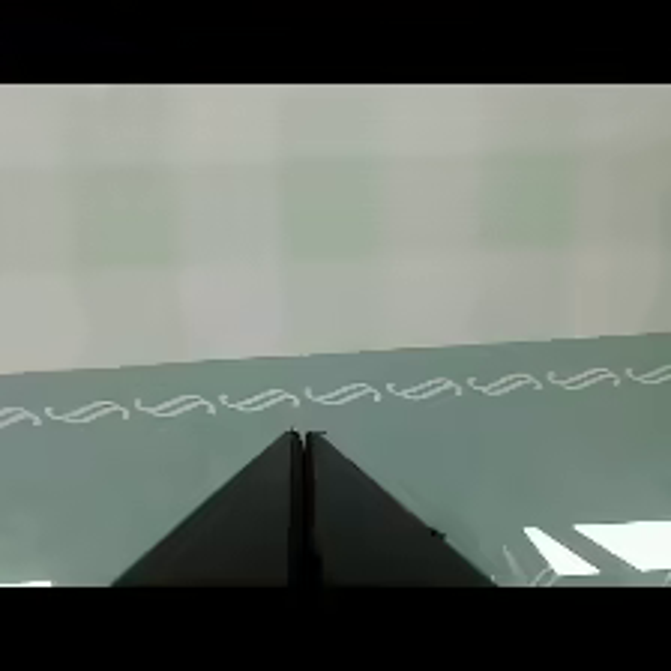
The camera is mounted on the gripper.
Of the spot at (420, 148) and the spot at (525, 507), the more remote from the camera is the spot at (525, 507).
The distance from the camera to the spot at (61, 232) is 10.8 inches.
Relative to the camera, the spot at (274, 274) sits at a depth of 11.4 inches.
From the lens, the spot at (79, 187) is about 10.6 inches away.
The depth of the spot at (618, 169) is 11.4 inches.
